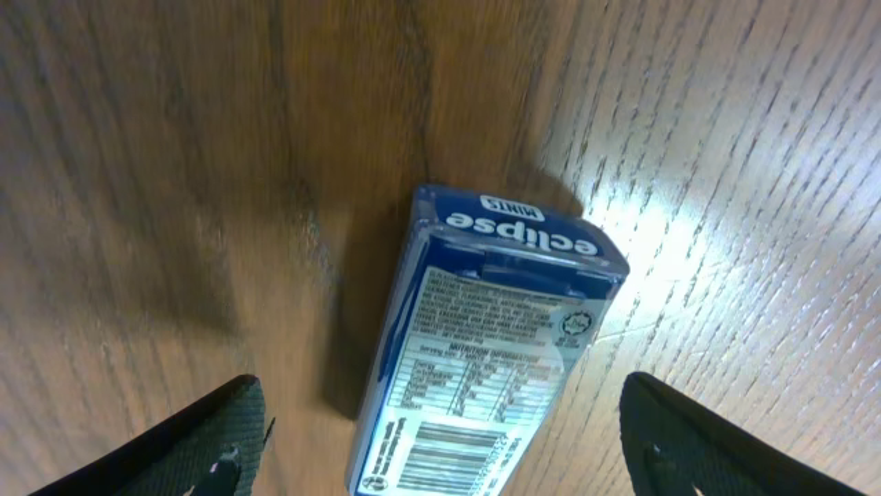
Straight-line distance, gripper fingertips to the blue packet near (x=512, y=270) (cm)? Digits only.

4.0

